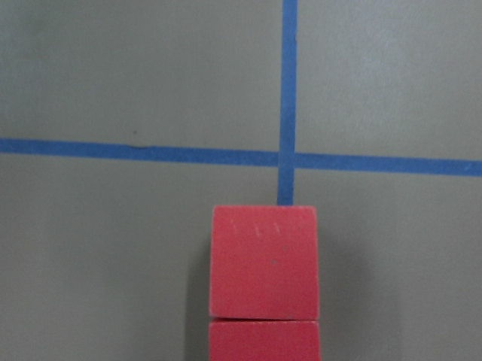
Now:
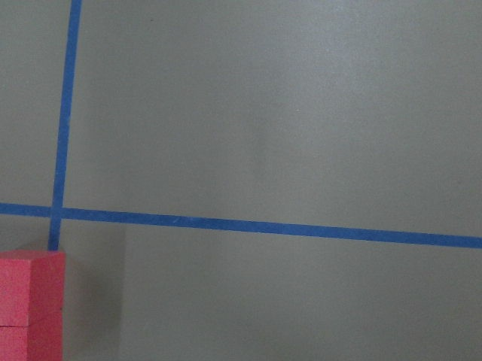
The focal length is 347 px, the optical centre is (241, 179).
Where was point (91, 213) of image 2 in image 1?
[337, 160]
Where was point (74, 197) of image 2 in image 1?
[309, 138]
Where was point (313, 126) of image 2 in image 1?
out of view
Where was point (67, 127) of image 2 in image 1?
[292, 45]
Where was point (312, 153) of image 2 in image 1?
out of view
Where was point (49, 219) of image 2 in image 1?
[274, 170]
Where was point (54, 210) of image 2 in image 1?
[282, 158]
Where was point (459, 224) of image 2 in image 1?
out of view
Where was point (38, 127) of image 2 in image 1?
[250, 47]
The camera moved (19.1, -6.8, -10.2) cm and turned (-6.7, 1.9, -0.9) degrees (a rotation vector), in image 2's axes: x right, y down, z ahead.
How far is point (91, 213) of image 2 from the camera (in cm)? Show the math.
Same point in image 1: (337, 160)
Lens distortion: small
Without the rotation = (337, 160) rotated by (6.7, -1.9, 0.9) degrees = (326, 121)
Parallax in x = 326 - 91 = 235 px
Pixels from centre = 326 - 241 = 85 px
Depth = (focal length * move right - pixels from centre * move ahead) / parallax = (347 * 19.1 - 85 * (-10.2)) / 235 = (6627.7 - (-867)) / 235 = 7494.7 / 235 = 31.9 cm
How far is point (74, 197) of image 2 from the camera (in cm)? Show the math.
Same point in image 1: (309, 138)
Lens distortion: small
Without the rotation = (309, 138) rotated by (6.7, -1.9, 0.9) degrees = (299, 97)
Parallax in x = 299 - 74 = 225 px
Pixels from centre = 299 - 241 = 58 px
Depth = (focal length * move right - pixels from centre * move ahead) / parallax = (347 * 19.1 - 58 * (-10.2)) / 225 = (6627.7 - (-591.6)) / 225 = 7219.3 / 225 = 32.1 cm
